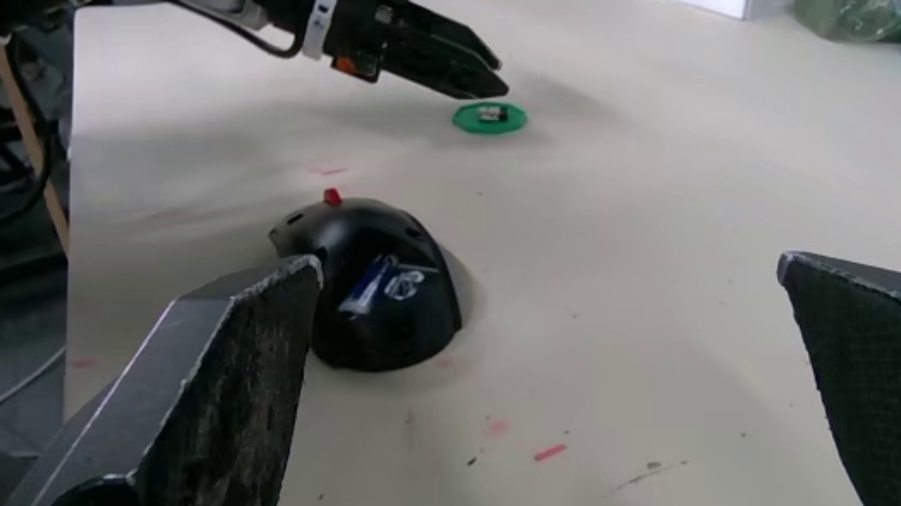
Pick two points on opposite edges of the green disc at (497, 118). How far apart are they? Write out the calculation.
Actual size ≈ 4.6 cm
Opposite edges: (453, 118), (526, 118)
Size in pixels = 526 - 453 = 73 px
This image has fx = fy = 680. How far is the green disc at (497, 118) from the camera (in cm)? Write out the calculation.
Depth = focal length · actual size / size in pixels = 680 · 4.6 / 73 = 42.8 cm
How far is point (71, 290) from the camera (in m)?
0.293
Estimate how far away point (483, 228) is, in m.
0.327
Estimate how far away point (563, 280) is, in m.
0.292
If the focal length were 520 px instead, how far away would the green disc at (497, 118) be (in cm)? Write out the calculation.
Depth = focal length · actual size / size in pixels = 520 · 4.6 / 73 = 32.8 cm
